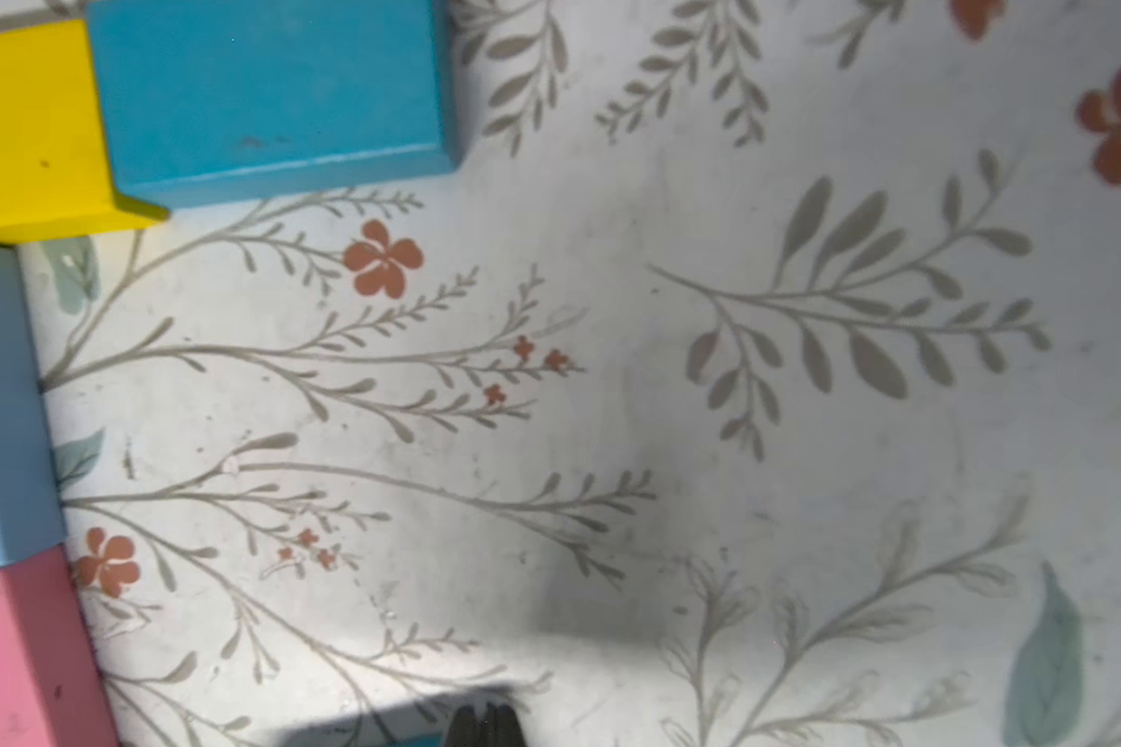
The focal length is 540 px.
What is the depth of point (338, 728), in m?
0.124
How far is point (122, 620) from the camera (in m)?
0.126
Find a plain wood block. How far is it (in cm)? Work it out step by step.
Pixel: (274, 76)
Edge pixels: (101, 101), (448, 55)
Apparent size = sqrt((448 - 101)^2 + (101 - 55)^2) = 350 px
Physical size: about 6.1 cm
Distance = focal length * physical size / apparent size = 540 * 6.1 / 350 = 9.4 cm
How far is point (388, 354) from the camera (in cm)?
11.0
